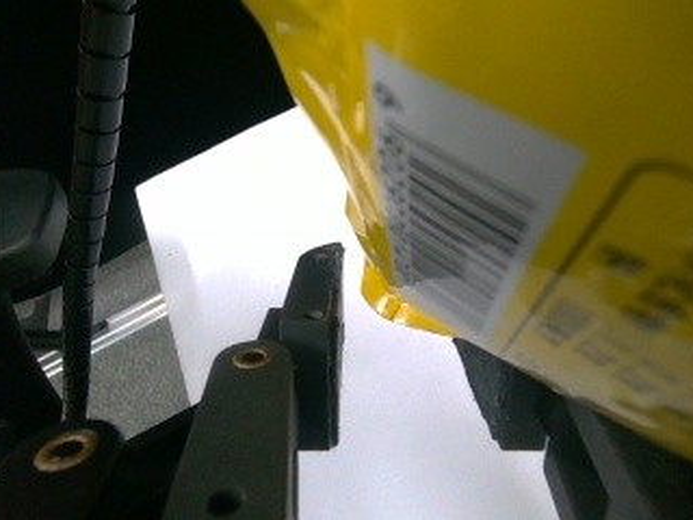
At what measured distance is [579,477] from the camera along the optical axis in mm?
67

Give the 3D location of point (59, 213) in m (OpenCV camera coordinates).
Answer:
(-0.137, -0.022, 0.228)

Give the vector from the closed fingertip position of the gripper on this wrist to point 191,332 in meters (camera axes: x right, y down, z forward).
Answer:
(-0.098, 0.034, 0.151)

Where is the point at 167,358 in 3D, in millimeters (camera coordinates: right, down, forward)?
(-413, 228, 1102)

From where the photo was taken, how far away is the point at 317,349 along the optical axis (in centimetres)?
7.8

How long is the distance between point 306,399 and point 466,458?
126mm

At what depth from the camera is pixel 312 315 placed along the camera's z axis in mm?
80

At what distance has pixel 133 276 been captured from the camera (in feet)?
4.252

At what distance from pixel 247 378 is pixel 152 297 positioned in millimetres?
1252

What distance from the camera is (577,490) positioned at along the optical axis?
0.217 ft

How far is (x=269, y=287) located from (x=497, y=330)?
0.202 meters

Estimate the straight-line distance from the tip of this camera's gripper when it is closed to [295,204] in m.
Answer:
0.208

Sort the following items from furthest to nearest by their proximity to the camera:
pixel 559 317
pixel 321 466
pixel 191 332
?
pixel 191 332 > pixel 321 466 > pixel 559 317

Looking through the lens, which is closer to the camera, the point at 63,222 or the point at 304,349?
the point at 304,349

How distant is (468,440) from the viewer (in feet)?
0.607

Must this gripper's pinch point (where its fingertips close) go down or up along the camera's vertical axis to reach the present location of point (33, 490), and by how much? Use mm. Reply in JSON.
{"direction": "down", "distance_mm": 18}

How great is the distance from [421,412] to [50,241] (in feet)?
0.603

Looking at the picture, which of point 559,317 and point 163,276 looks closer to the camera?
point 559,317

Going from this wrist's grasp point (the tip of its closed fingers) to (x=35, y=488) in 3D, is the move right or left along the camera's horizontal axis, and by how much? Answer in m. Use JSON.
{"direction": "left", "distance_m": 0.046}

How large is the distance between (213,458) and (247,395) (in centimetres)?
1.1

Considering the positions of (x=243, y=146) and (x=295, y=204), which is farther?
(x=243, y=146)

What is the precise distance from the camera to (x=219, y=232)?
0.312 meters

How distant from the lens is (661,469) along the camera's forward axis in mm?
54

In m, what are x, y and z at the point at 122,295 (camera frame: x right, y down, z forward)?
(-0.589, 0.094, 1.256)

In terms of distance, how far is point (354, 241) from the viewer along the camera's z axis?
27.3 cm

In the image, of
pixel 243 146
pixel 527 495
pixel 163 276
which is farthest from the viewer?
pixel 243 146
